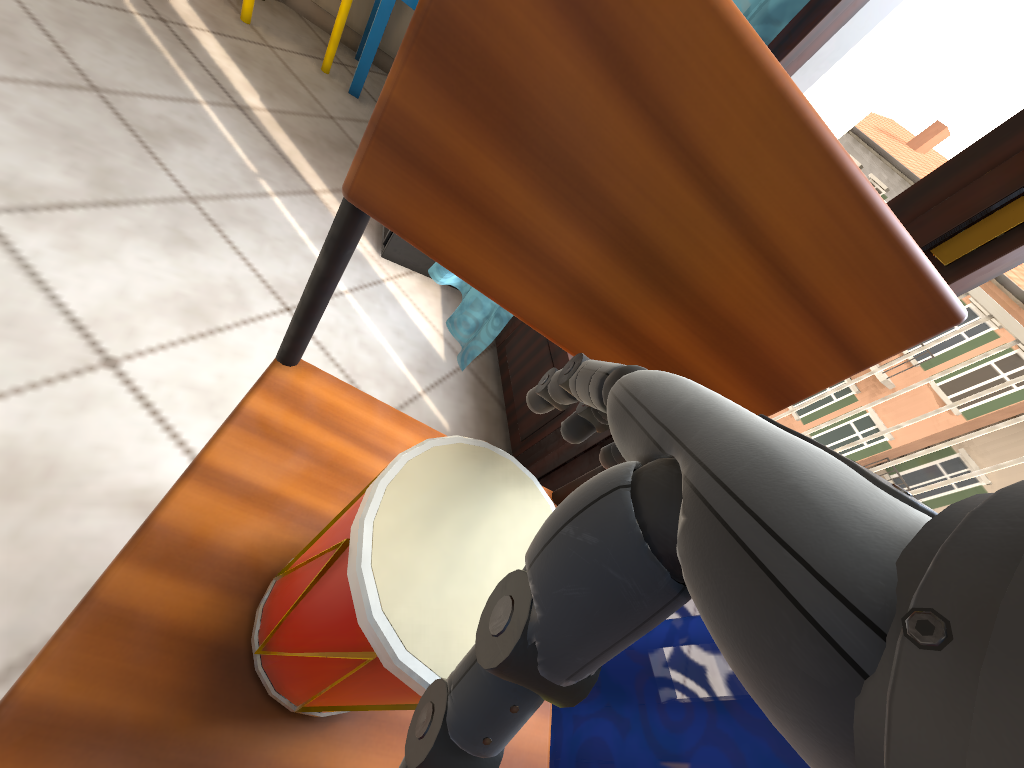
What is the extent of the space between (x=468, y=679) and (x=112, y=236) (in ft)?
3.575

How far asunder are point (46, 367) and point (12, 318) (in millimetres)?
97

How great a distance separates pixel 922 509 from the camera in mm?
63

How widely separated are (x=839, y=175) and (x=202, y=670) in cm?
44.6

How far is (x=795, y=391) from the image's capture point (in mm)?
311

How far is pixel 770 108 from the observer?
0.194 meters

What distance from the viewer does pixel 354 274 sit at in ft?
3.717

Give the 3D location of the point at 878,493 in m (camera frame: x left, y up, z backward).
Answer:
(-0.055, -0.016, -0.063)

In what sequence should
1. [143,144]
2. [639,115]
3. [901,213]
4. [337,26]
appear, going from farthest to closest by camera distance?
[337,26] > [143,144] > [901,213] > [639,115]

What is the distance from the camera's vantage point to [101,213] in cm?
81.0

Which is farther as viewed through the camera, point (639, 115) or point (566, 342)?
point (566, 342)

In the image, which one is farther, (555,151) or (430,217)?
(430,217)

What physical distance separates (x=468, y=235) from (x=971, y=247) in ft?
2.007

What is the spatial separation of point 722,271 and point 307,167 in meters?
1.372

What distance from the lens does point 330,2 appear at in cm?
172.6

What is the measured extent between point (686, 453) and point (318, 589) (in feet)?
0.583

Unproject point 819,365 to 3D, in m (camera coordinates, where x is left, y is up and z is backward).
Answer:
(-0.215, 0.013, -0.292)

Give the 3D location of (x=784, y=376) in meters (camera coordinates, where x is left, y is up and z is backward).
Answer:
(-0.198, 0.005, -0.303)

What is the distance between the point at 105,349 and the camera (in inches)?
27.37

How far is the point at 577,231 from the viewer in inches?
9.72

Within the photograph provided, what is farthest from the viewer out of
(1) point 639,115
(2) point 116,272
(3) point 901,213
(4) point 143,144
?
(4) point 143,144

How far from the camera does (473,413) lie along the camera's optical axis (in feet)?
3.692

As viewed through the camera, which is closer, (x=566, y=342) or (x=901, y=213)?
(x=566, y=342)
